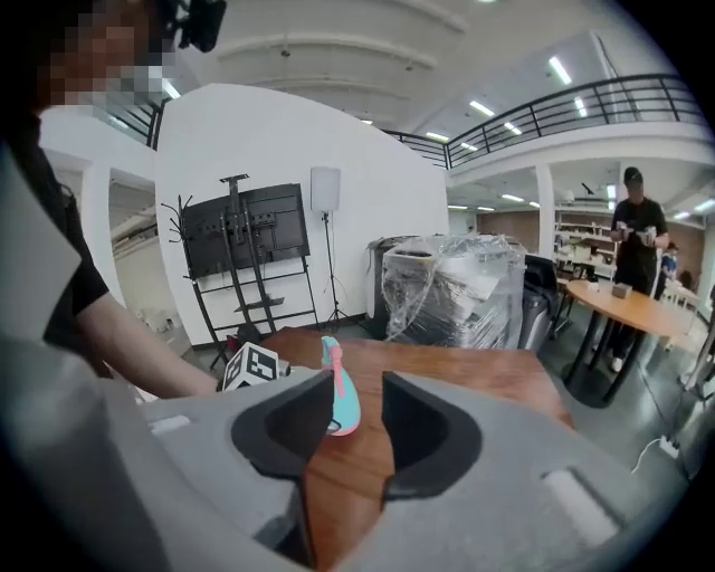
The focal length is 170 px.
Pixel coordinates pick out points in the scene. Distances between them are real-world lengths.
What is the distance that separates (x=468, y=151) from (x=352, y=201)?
4.017 m

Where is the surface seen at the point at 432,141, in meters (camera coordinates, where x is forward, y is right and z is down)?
(3.212, 1.790, -3.580)

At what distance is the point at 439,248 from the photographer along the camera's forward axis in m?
0.594

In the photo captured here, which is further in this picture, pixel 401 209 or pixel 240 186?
pixel 401 209

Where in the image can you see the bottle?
[339,394]

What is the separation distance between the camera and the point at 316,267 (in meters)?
1.603

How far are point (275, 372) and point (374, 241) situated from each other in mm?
1399

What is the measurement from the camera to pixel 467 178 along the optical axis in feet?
10.307

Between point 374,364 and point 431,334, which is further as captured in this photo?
point 431,334

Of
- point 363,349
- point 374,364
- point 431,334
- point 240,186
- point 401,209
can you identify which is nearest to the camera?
point 374,364

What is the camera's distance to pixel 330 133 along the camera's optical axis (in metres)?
1.378

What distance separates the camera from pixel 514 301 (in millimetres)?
619

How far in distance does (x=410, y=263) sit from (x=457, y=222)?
5.631m

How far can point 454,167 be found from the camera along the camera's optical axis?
3320 mm

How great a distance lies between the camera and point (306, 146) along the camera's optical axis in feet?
4.330

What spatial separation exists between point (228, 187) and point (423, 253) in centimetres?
165.1

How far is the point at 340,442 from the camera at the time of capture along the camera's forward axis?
0.253 metres

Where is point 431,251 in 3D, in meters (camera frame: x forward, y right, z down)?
(0.592, 0.265, -0.128)
